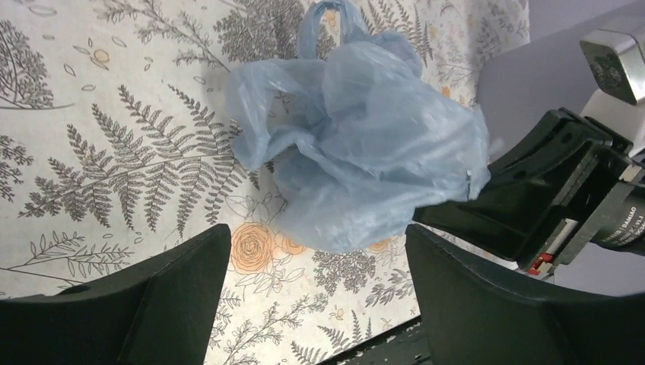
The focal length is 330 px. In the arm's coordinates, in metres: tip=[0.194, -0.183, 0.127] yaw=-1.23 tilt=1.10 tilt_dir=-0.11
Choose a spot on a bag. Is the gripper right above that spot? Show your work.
Bag: at (377, 144)
Spot straight below the gripper: (218, 219)
Offset right in the image ~ 0.055 m
Offset up in the image ~ 0.046 m
Image right, in the arm's axes = (cos(yaw), sin(yaw)) = (cos(-1.23), sin(-1.23)) = (0.334, -0.942)
Image up, in the arm's axes = (-sin(yaw), cos(yaw)) = (0.942, 0.334)
Move = offset right * image right + offset up * image up = 0.055 * (0.334, -0.942) + 0.046 * (0.942, 0.334) = (0.062, -0.036) m
New position = tip + move = (0.194, -0.183) + (0.062, -0.036) = (0.256, -0.219) m
Distance to move = sqrt(0.062**2 + (-0.036)**2) = 0.072 m
Lined up (within 0.02 m)? 0.072 >= 0.02, so no
